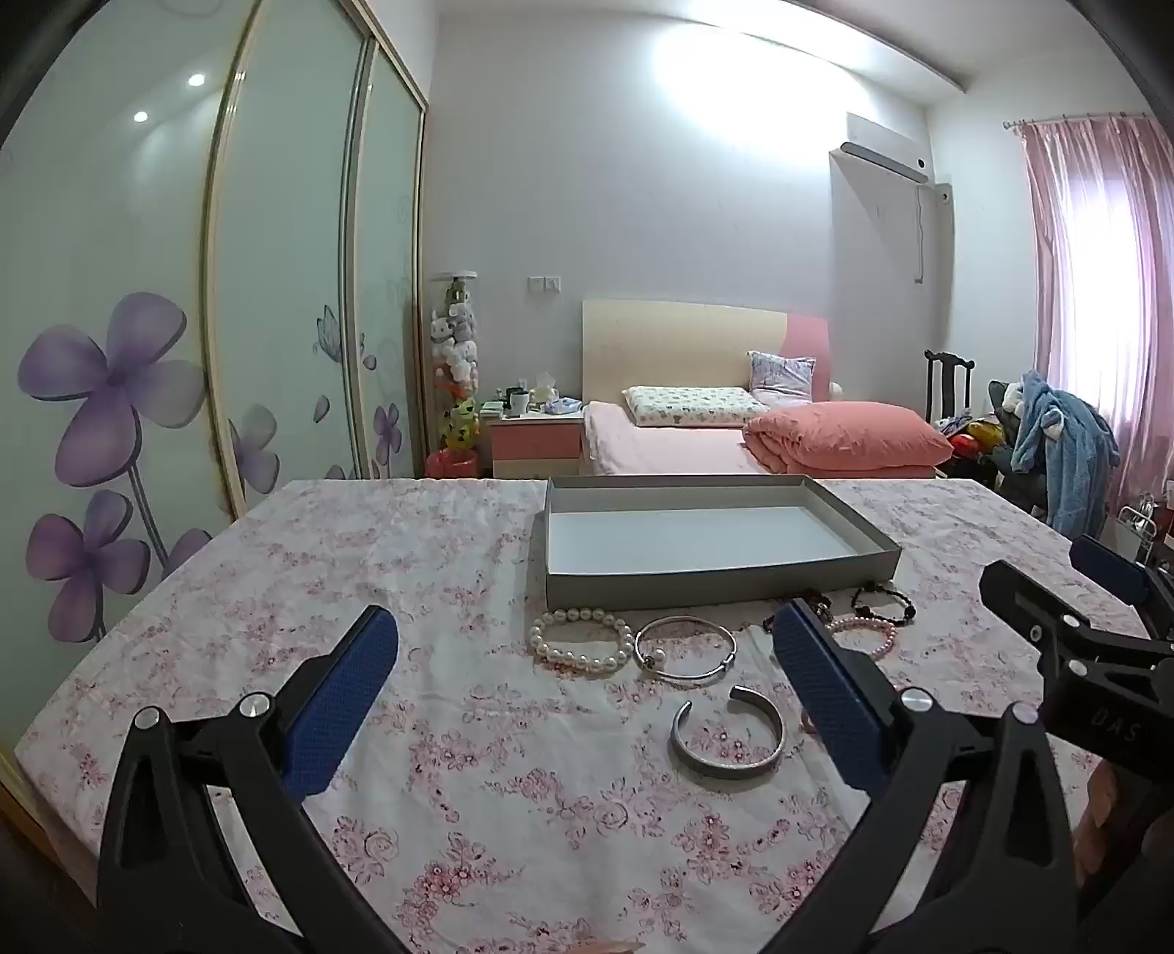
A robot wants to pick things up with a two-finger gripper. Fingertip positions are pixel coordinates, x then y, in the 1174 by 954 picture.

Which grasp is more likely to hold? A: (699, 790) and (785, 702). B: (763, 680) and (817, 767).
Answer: A

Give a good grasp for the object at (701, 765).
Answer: [[670, 762], [785, 710]]

